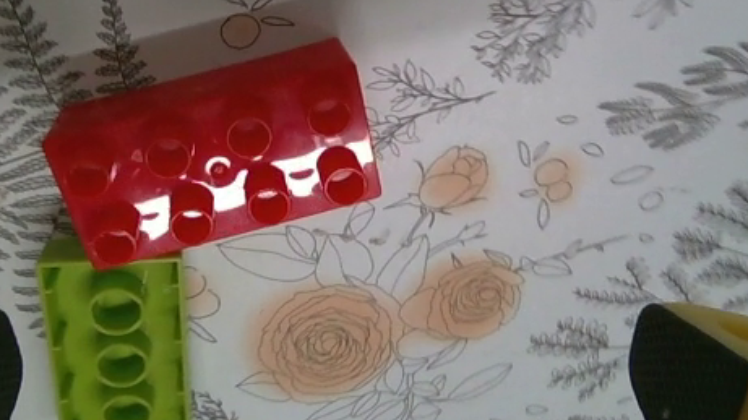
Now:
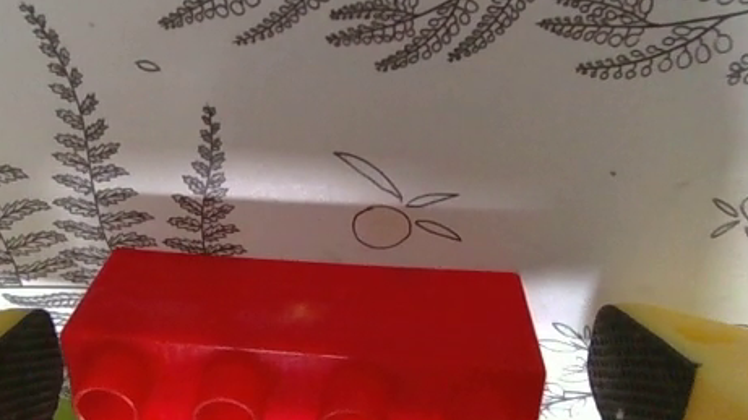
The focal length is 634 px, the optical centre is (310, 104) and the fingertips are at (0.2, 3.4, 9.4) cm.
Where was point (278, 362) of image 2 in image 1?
[191, 113]
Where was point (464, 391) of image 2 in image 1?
[312, 93]
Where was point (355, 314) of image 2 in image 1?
[235, 79]
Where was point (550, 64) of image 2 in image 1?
out of view
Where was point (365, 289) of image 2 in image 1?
[240, 70]
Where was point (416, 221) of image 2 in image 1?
[261, 19]
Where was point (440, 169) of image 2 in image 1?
out of view
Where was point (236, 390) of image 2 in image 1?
[169, 134]
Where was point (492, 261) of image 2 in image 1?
[318, 34]
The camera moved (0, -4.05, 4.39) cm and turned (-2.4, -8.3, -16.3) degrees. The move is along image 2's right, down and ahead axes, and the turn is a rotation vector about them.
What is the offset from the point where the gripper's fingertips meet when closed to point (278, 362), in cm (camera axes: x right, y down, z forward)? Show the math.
Same point in image 1: (191, 113)
Lens distortion: small
With the camera's turn undone = (191, 113) rotated by (2.4, 8.3, 16.3) degrees = (289, 66)
Shift in y = 66 - 362 = -296 px
Pixels from centre = 66 - 104 = -38 px
Depth = (focal length · move down - pixels from centre · move ahead) / shift = (634 · (-4.05) - (-38) · 4.39) / (-296) = (-2567.7 - (-166.82)) / (-296) = -2400.88 / (-296) = 8.1 cm
Right of the camera = (x - centre x) · depth / focal length = (278 - 310) · 8.1 / 634 = -0.4 cm
Down from the camera = (y - centre y) · depth / focal length = (362 - 104) · 8.1 / 634 = 3.3 cm
From the fingertips = (right, down, depth) - fingertips = (-0.4, 3.3, 8.1) - (0.2, 3.4, 9.4) = (-0.6, -0.1, -1.3) cm
Between the fingers? yes
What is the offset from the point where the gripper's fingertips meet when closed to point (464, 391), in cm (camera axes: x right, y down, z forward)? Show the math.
Same point in image 1: (312, 93)
Lens distortion: small
With the camera's turn undone = (312, 93) rotated by (2.4, 8.3, 16.3) degrees = (410, 81)
Shift in y = 81 - 391 = -310 px
Pixels from centre = 81 - 104 = -23 px
Depth = (focal length · move down - pixels from centre · move ahead) / shift = (634 · (-4.05) - (-23) · 4.39) / (-310) = (-2567.7 - (-100.97)) / (-310) = -2466.73 / (-310) = 8.0 cm
Right of the camera = (x - centre x) · depth / focal length = (464 - 310) · 8.0 / 634 = 1.9 cm
Down from the camera = (y - centre y) · depth / focal length = (391 - 104) · 8.0 / 634 = 3.6 cm
From the fingertips = (right, down, depth) - fingertips = (1.9, 3.6, 8.0) - (0.2, 3.4, 9.4) = (1.7, 0.2, -1.4) cm
Between the fingers? yes
